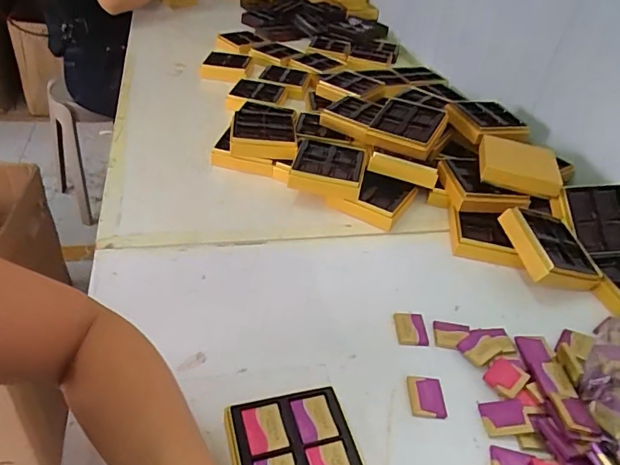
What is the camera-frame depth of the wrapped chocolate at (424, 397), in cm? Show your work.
Edges: (426, 377), (426, 418)
Actual size across the view ≈ 3.8 cm
Apparent size = 418 - 377 = 41 px
Focal length ≈ 480 px
Depth = focal length × actual size / apparent size = 480 × 3.8 / 41 = 44.5 cm
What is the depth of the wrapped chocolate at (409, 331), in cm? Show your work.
Edges: (395, 329), (426, 329)
Actual size across the view ≈ 3.3 cm
Apparent size = 426 - 395 = 31 px
Depth = focal length × actual size / apparent size = 480 × 3.3 / 31 = 51.1 cm
